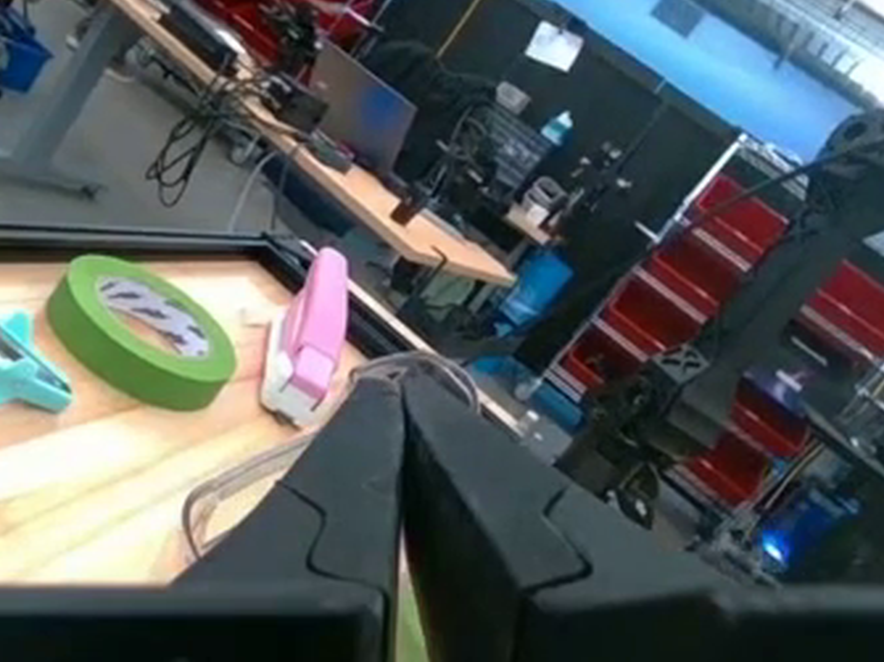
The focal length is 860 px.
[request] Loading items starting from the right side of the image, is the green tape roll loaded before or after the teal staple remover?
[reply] Before.
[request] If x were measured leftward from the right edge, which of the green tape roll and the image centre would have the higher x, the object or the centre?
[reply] The object.
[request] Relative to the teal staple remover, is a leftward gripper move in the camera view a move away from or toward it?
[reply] Toward.
